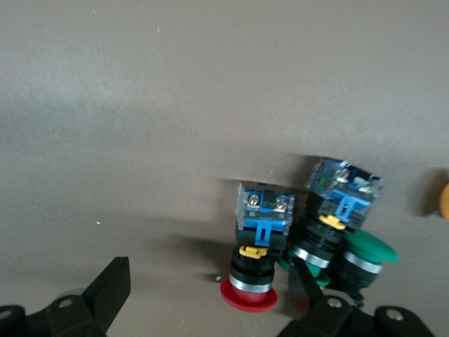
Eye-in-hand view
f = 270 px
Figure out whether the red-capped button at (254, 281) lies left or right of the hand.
right

